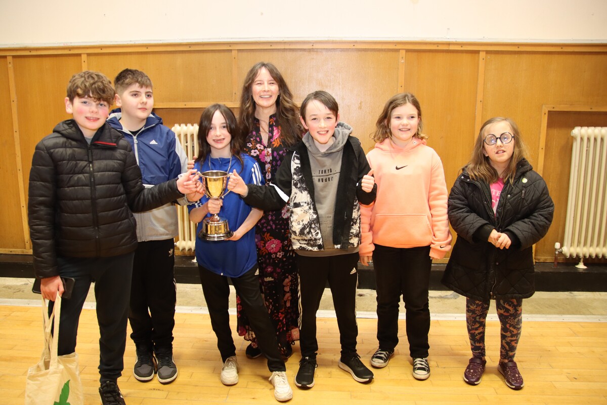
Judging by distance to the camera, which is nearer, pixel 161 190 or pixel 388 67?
pixel 161 190

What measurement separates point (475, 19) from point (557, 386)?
292 cm

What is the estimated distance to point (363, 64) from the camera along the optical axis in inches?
143

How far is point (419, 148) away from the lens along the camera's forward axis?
7.32ft

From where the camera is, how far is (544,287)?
3656mm

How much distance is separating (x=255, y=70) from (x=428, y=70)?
79.8 inches

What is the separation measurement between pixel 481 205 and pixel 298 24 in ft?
7.80

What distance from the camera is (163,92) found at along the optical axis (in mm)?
3795

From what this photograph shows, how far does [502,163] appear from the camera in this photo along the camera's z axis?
7.25 ft

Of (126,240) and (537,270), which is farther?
(537,270)

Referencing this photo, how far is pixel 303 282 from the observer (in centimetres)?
220

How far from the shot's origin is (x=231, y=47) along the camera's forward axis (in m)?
3.65

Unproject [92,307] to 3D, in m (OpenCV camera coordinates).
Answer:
(-1.61, 0.80, 3.16)

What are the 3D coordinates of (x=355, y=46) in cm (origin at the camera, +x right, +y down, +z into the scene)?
(46, -135, 360)

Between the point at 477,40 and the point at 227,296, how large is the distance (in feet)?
9.82

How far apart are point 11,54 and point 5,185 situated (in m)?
1.24

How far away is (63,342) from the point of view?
5.93 feet

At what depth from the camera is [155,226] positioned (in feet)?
7.06

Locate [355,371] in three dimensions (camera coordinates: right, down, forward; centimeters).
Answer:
(29, 93, 227)

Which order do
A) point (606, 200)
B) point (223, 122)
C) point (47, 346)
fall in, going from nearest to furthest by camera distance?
1. point (47, 346)
2. point (223, 122)
3. point (606, 200)

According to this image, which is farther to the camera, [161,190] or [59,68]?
[59,68]

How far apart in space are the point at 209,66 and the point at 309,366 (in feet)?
8.91

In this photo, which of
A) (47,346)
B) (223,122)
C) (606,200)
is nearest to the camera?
(47,346)
